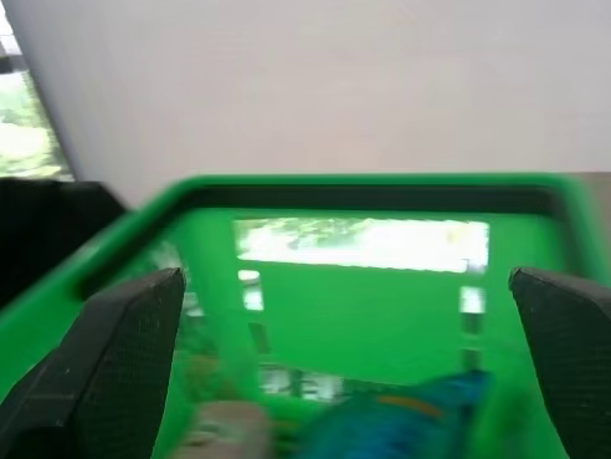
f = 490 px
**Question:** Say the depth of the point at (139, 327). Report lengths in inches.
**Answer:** 3.0

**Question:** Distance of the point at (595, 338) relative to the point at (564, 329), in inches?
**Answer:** 0.4

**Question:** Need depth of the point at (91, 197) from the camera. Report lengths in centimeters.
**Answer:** 80.9

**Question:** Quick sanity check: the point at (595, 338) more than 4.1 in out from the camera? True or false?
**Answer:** false

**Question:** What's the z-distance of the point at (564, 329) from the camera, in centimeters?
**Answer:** 8.3

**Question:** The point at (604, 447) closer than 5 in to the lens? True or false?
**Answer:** true

